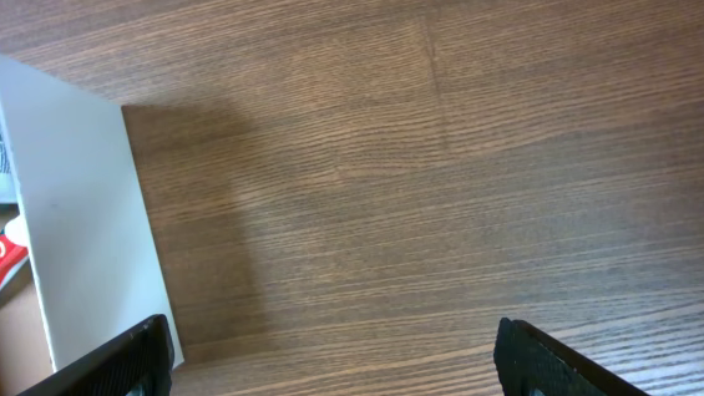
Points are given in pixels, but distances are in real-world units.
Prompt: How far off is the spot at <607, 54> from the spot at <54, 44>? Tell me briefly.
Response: roughly 389 millimeters

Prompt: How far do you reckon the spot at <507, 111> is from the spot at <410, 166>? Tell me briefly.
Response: Around 73 millimeters, point to point.

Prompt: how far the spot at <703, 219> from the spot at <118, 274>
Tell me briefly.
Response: 356 millimeters or so.

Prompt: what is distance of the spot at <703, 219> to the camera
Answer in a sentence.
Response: Its depth is about 256 millimeters.

